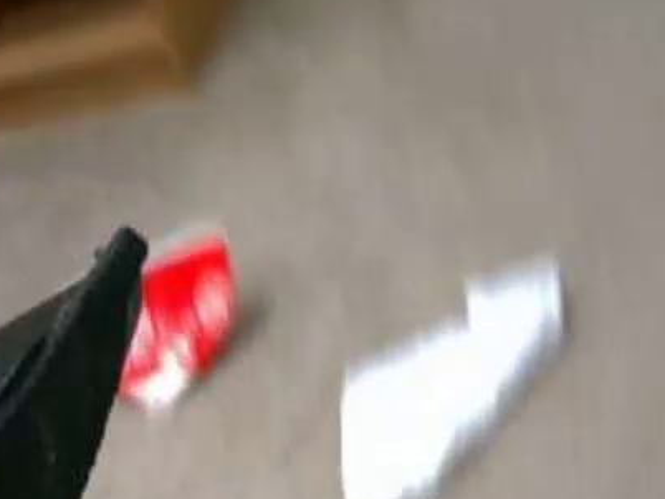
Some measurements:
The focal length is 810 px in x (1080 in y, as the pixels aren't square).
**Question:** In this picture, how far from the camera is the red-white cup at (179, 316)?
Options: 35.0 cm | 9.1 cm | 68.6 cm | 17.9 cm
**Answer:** 68.6 cm

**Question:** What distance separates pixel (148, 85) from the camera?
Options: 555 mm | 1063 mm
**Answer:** 1063 mm

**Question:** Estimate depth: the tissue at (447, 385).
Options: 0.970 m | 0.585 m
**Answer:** 0.585 m

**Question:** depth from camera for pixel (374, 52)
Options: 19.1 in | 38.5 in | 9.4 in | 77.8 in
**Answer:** 38.5 in

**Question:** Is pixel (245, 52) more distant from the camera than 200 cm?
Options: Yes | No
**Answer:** No

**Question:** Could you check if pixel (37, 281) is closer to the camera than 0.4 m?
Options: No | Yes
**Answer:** No

